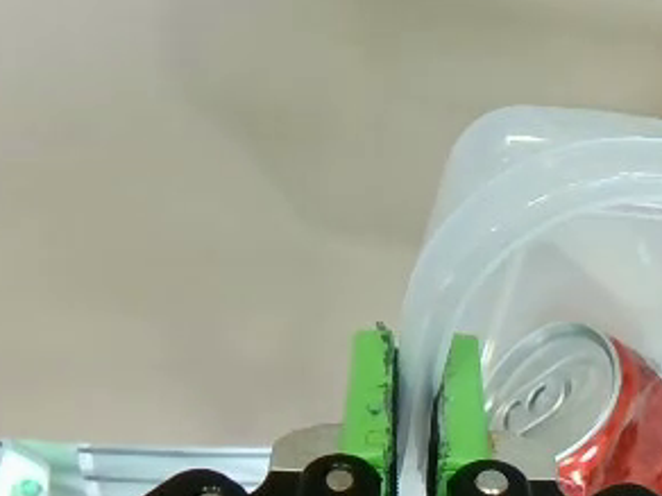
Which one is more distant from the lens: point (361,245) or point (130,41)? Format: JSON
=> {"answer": "point (361,245)"}
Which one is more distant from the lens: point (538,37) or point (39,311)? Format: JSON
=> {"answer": "point (39,311)"}
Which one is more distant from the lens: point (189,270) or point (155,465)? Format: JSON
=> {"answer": "point (155,465)"}
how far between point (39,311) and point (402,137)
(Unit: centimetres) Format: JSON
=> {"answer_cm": 18.1}
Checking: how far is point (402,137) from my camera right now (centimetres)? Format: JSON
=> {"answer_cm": 32.5}
